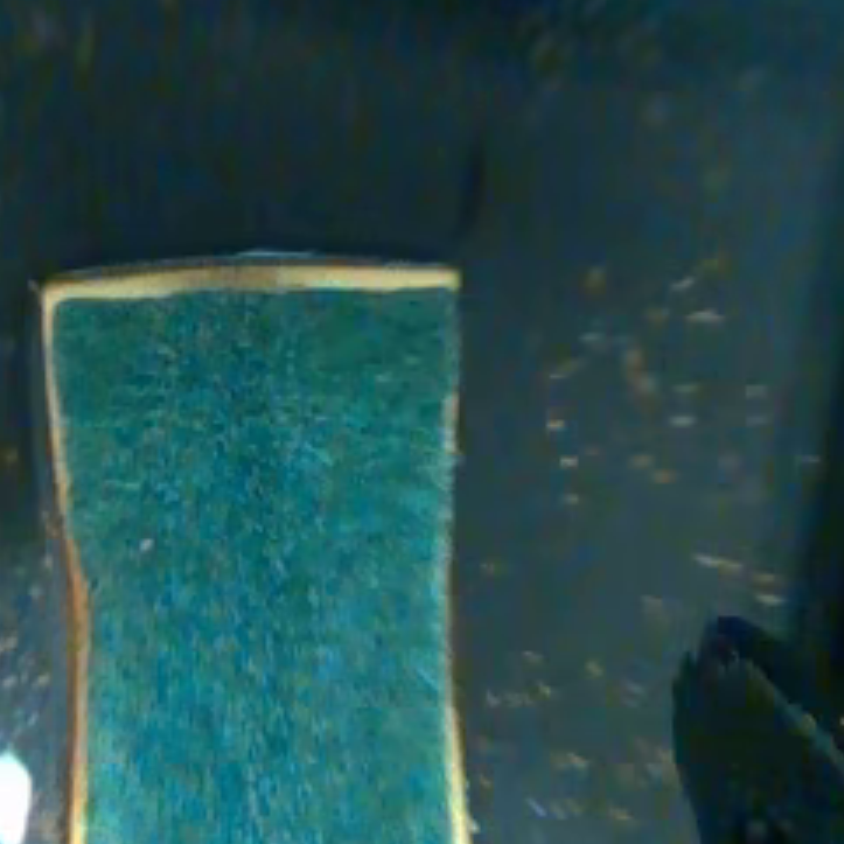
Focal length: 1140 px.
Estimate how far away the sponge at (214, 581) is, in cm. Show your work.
Actual size ~ 4.8 cm
Edge pixels: (66, 586), (451, 575)
Size in the image = sqrt((451 - 66)**2 + (586 - 575)**2) = 385 px
Distance from the camera = focal length * actual size / size in the image = 1140 * 4.8 / 385 = 14.2 cm
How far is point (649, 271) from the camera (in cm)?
17.3
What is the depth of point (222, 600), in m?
0.140
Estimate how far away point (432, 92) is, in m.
0.171
